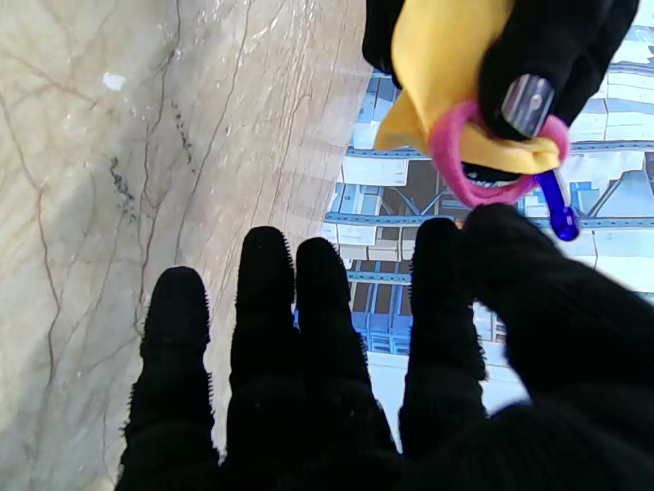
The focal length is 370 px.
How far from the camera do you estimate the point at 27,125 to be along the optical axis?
13.3 cm

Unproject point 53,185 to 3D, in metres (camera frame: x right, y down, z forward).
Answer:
(-0.107, -0.024, 0.147)

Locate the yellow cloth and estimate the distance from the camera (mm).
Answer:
[439, 62], 115 mm

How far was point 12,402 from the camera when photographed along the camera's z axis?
0.479ft

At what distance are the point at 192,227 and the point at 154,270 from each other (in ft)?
0.13

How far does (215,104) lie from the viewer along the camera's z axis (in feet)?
0.80

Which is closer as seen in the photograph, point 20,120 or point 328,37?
point 20,120

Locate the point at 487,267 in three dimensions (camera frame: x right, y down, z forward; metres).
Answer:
(0.033, 0.005, 0.076)

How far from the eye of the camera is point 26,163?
0.444 feet

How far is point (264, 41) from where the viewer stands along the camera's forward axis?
0.967ft

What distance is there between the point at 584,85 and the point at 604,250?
0.44 m

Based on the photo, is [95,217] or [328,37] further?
[328,37]

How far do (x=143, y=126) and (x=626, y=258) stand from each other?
55.8 centimetres

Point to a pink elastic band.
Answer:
[447, 156]

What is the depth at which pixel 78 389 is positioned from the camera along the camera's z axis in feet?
0.58

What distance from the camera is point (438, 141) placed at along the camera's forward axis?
0.12 meters

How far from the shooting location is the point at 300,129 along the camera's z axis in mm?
415

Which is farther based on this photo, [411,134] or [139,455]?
[411,134]

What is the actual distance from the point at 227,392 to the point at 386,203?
0.37m
